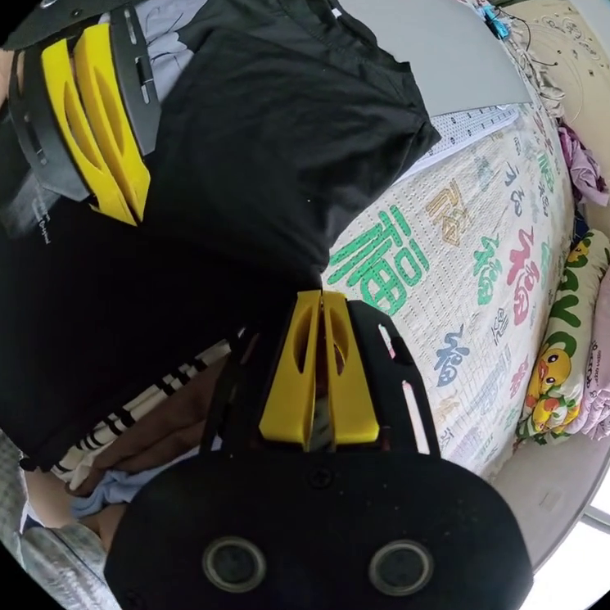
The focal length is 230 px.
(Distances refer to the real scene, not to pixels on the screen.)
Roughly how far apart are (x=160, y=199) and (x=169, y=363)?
14.5cm

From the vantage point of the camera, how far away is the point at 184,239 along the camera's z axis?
17.7cm

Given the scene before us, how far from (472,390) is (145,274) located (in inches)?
23.95

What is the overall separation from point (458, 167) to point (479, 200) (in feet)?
0.253

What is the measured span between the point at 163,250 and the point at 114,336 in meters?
0.093

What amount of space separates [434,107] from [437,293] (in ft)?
1.006

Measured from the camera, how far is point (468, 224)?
31.1 cm

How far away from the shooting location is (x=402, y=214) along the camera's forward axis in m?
0.266

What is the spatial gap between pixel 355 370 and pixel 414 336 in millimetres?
266

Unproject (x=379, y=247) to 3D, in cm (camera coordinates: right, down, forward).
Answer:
(8.9, -6.9, 26.2)

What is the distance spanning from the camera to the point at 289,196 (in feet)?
0.629

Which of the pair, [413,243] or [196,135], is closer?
[196,135]

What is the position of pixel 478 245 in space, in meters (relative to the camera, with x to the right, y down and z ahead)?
(0.305, -0.104, 0.327)

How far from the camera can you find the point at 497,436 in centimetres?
62.7

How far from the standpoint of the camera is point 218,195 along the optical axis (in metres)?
0.175

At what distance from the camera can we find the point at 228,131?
0.165 metres

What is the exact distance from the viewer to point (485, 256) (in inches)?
13.38

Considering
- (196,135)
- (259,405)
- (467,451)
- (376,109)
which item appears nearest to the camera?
(259,405)

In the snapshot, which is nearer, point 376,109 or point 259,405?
point 259,405

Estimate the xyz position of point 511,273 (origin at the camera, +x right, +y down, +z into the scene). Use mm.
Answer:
(477, -70, 399)

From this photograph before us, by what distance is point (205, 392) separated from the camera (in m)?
0.185

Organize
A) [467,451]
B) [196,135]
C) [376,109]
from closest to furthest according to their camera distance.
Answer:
[196,135], [376,109], [467,451]
